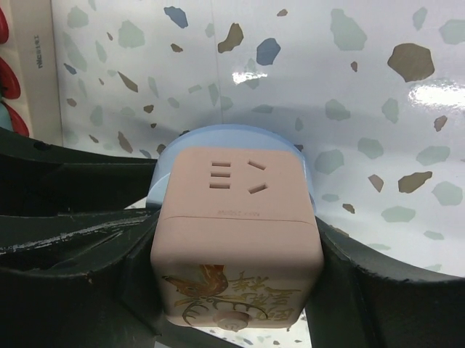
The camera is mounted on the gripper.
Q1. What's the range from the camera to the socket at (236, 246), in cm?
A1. about 9.0 centimetres

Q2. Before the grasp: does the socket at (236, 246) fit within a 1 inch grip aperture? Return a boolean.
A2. false

